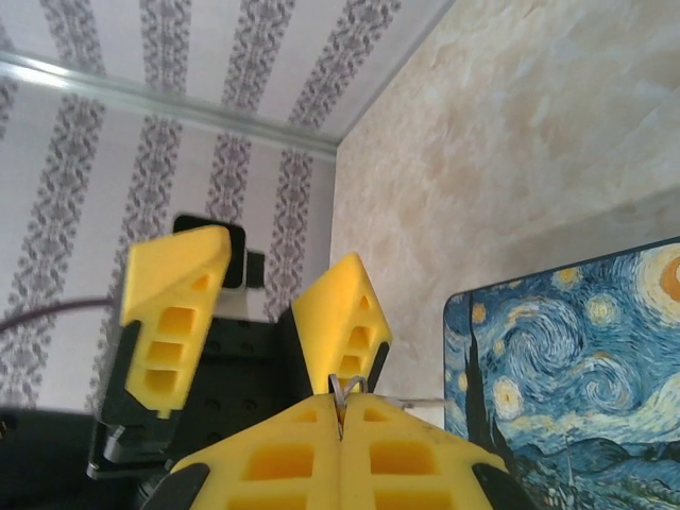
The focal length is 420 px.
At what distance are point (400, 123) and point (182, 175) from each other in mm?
430

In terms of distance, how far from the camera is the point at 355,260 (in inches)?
6.33

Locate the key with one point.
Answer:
[339, 390]

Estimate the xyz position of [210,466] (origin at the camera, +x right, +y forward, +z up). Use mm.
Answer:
(-20, 63, -32)

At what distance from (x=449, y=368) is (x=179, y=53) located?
0.67 m

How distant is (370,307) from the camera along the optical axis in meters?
0.16

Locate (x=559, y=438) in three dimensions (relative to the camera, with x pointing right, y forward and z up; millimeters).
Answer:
(106, 201, -87)

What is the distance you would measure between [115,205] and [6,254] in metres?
0.18

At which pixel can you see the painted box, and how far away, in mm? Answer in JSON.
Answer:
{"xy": [575, 361], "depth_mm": 199}

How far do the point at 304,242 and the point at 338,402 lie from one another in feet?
2.54

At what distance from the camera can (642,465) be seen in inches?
6.50

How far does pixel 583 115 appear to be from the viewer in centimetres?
30.6

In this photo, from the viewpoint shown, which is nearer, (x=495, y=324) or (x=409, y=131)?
(x=495, y=324)

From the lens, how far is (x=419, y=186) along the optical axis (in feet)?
1.71

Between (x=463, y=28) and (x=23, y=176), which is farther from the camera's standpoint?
(x=23, y=176)

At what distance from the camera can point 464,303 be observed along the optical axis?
28.4cm

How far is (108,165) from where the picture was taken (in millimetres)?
744

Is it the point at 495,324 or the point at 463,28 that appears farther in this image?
the point at 463,28

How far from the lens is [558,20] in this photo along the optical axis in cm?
34.3
